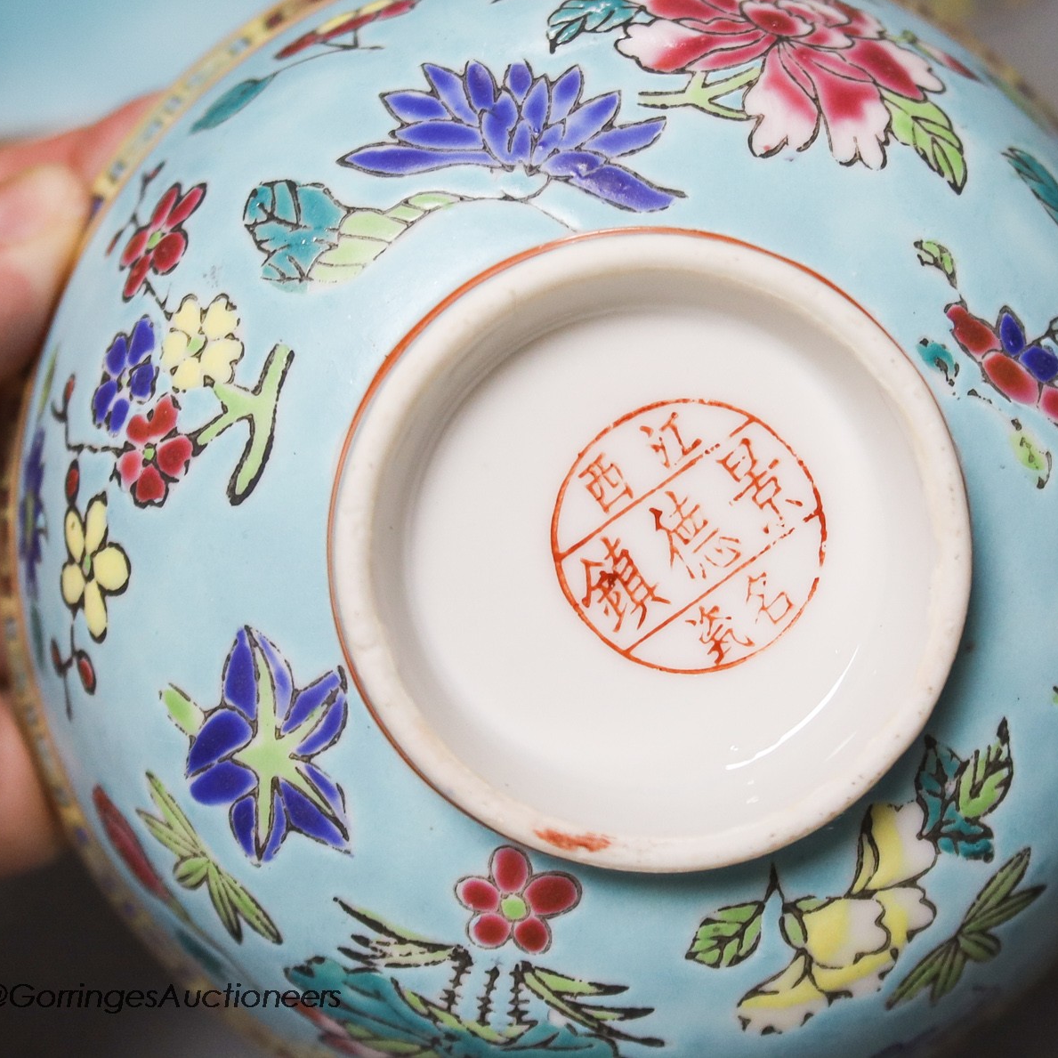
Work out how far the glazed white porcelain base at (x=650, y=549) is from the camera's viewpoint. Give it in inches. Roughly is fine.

9 inches.

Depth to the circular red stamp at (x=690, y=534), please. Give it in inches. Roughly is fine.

9 inches.

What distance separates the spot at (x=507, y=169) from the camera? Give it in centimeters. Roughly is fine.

23 centimeters.

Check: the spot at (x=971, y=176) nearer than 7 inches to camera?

No.

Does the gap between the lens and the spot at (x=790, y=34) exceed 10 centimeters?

Yes.

